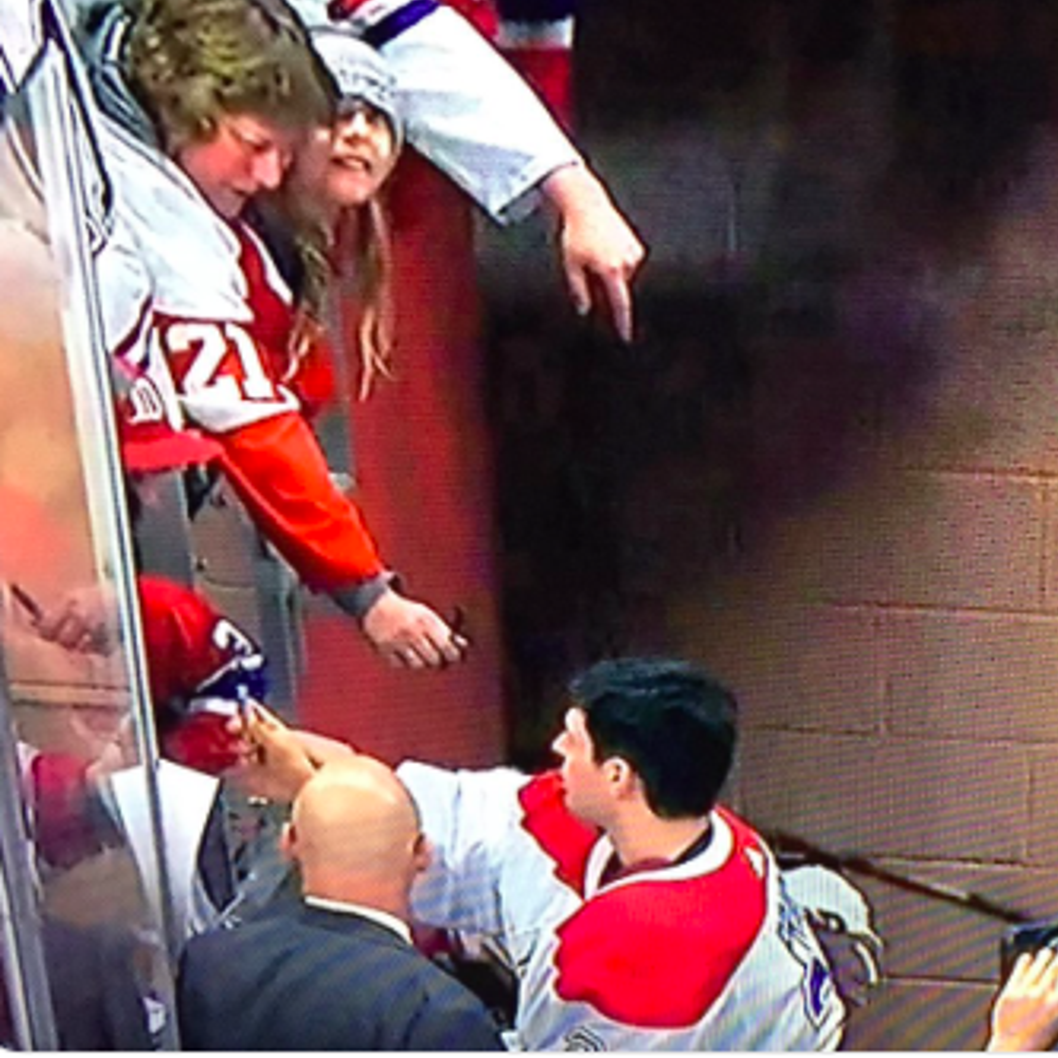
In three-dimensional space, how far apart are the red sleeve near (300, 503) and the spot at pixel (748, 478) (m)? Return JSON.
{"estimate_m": 0.55}
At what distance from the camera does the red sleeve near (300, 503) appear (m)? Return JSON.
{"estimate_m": 4.50}
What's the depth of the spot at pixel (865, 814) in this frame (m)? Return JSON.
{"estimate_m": 4.58}
